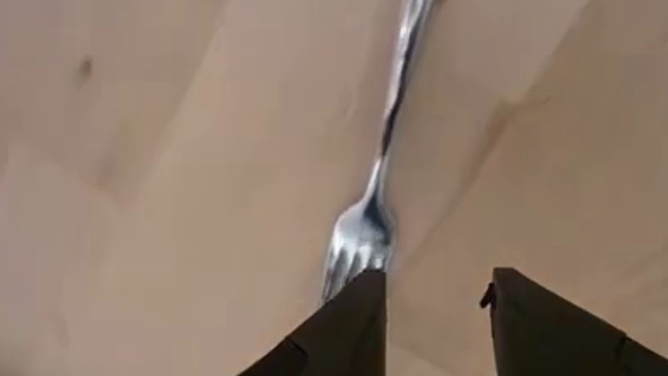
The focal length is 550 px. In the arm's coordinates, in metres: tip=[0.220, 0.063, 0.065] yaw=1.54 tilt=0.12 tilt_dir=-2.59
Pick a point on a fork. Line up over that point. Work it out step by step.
Fork: at (384, 147)
Going straight down, the gripper lands at: (441, 205)
Gap right in the picture ~ -0.019 m
Gap up in the picture ~ 0.019 m
Picture right, in the arm's axes = (cos(yaw), sin(yaw)) = (cos(1.54), sin(1.54)) = (0.031, 1.000)
Picture up, in the arm's axes = (-sin(yaw), cos(yaw)) = (-1.000, 0.031)
Move = gap right * picture right + gap up * picture up = -0.019 * (0.031, 1.000) + 0.019 * (-1.000, 0.031) = (-0.020, -0.018) m
Target = tip + move = (0.220, 0.063) + (-0.020, -0.018) = (0.200, 0.045) m
Length of the move = sqrt((-0.020)**2 + (-0.018)**2) = 0.027 m
Lined up before the move (within 0.02 m)? 0.027 >= 0.02, so no
